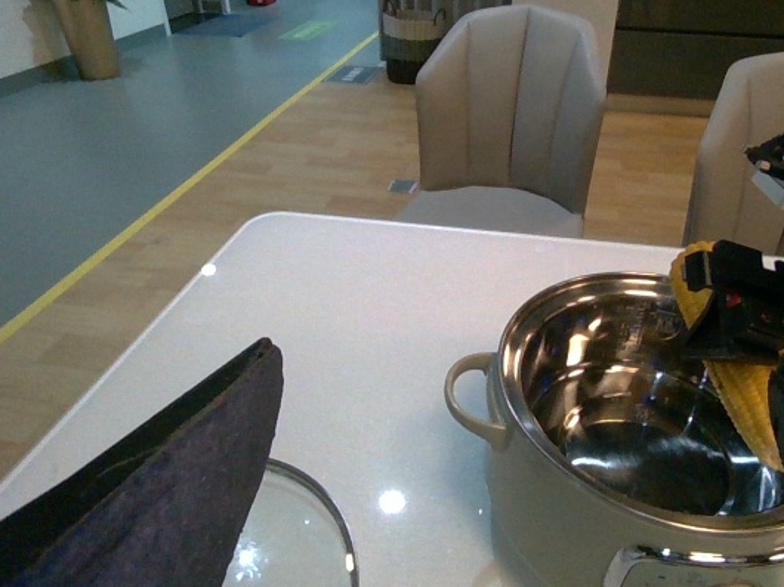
gripper pushed 2.5 inches where it points... still short of the corn at x=743, y=401? Return a boolean.
True

fingertips to the pot at x=545, y=528, forward component along the tool axis only? Tell me briefly.
5.9 inches along the approach axis.

What lateral correction lines the TCP up with the pot at x=545, y=528? Tell me briefly.
1.5 inches right, more or less.

